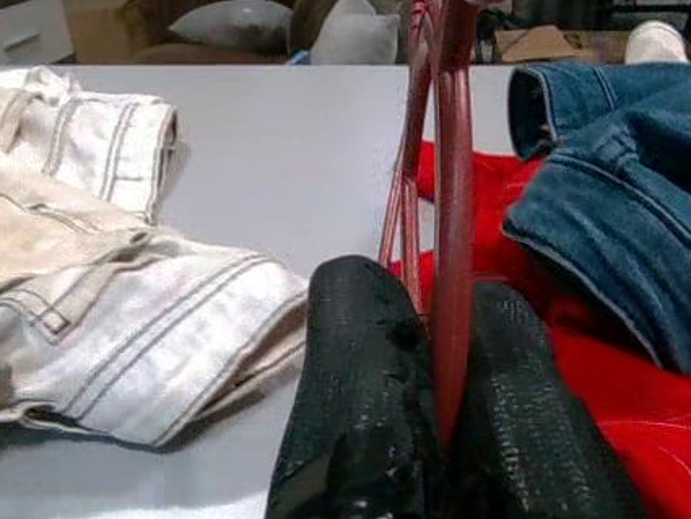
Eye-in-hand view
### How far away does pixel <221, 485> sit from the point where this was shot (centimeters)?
approx. 22.9 centimeters

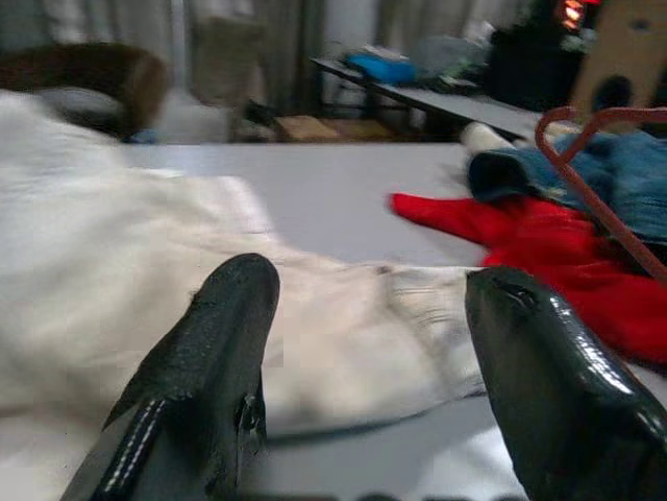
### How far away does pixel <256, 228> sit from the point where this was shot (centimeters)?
approx. 38.8 centimeters

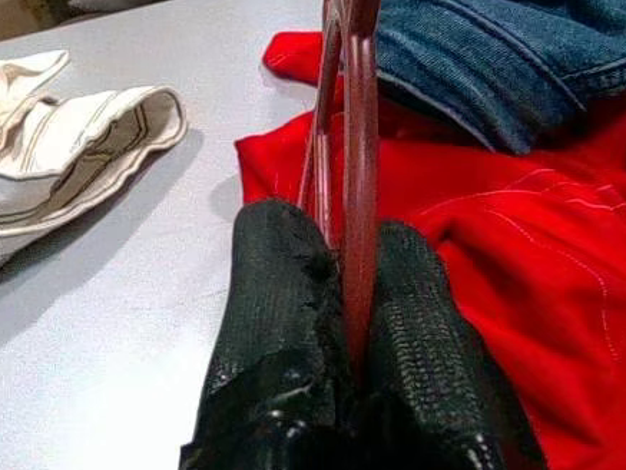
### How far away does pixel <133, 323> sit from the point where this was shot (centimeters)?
approx. 23.7 centimeters

